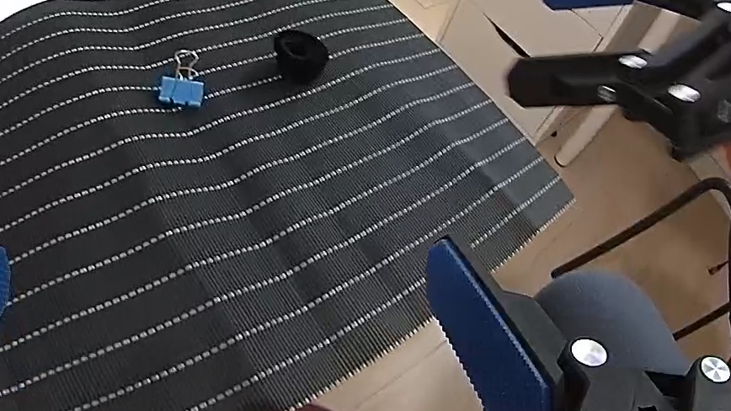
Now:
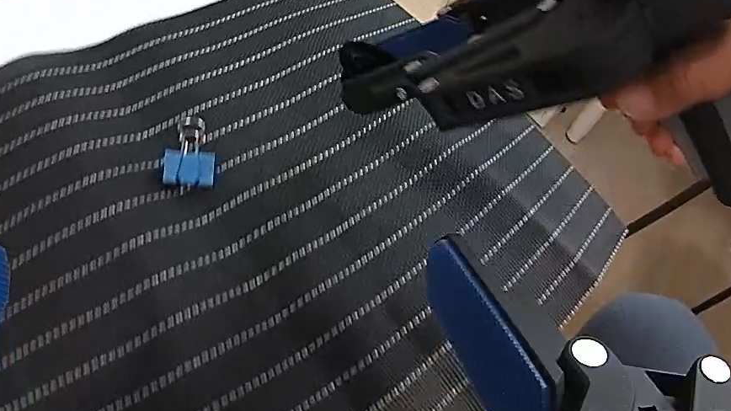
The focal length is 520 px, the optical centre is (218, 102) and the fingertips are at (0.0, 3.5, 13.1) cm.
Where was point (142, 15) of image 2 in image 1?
out of view
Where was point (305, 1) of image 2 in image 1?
out of view
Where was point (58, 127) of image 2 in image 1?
[78, 54]
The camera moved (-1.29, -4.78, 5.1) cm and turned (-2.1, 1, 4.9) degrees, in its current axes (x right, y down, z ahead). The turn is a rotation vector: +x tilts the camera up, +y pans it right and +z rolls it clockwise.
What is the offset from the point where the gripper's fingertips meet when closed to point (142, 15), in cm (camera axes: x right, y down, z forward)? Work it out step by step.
In image 1: out of view, so can't triangulate
Estimated depth ≈ 34.5 cm
Right of the camera = (x − centre x) × depth / focal length = (142 − 218) × 34.5 / 520 = -5.0 cm
Down from the camera = (y − centre y) × depth / focal length = (15 − 102) × 34.5 / 520 = -5.8 cm
From the fingertips = (right, down, depth) − fingertips = (-5.0, -5.8, 34.5) − (0.0, 3.5, 13.1) = (-5.0, -9.3, 21.4) cm
Would the fingertips close on that exact spot? no
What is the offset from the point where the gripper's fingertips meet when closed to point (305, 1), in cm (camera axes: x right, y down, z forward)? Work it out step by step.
In image 1: out of view, so can't triangulate
Estimated depth ≈ 36.7 cm
Right of the camera ≈ 6.3 cm
Down from the camera ≈ -7.3 cm
From the fingertips = (right, down, depth) − fingertips = (6.3, -7.3, 36.7) − (0.0, 3.5, 13.1) = (6.3, -10.8, 23.6) cm
Would the fingertips close on that exact spot? no
